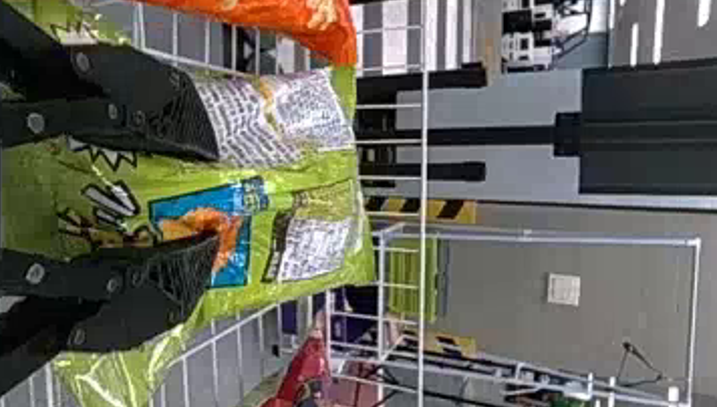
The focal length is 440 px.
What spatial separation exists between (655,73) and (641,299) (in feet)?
3.365

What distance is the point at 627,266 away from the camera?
1.714 metres

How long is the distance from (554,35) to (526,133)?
8.114m

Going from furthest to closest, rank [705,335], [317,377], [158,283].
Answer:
[705,335]
[317,377]
[158,283]

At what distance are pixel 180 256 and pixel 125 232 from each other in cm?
2.4

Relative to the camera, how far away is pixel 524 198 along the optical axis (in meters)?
1.878

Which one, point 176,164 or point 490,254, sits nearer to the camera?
point 176,164

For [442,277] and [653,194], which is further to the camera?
[442,277]

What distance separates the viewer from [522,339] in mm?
1917

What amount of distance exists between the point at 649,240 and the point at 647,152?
584mm

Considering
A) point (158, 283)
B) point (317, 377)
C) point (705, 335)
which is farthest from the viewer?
point (705, 335)

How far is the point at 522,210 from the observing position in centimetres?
190.8

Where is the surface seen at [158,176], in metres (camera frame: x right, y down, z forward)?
(-0.074, -0.010, 0.162)

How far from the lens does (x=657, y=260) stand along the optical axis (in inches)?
65.77

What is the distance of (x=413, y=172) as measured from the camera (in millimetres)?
1542

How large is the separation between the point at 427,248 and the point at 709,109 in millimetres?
983

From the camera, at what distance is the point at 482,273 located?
6.469 ft

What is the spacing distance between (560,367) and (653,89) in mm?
1284

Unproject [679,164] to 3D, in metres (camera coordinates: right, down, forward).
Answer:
(0.798, -0.098, 1.060)

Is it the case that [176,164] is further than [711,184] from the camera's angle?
No

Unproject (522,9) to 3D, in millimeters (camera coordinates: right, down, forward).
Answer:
(3086, -3655, 8051)

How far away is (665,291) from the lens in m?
1.668

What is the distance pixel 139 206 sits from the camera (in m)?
0.159
